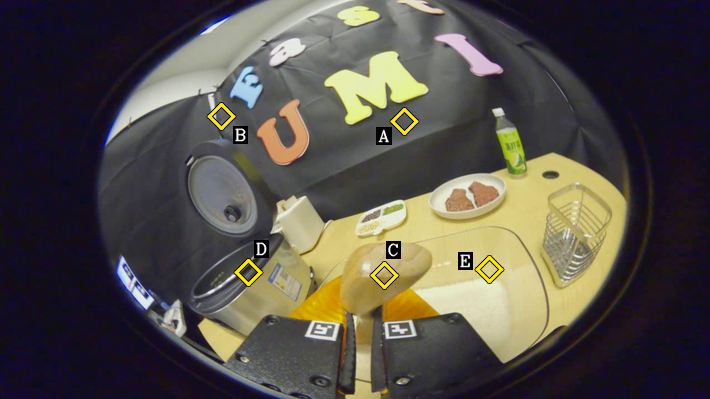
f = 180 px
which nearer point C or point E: point C
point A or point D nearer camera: point D
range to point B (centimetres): 75.4
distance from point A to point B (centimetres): 110.9
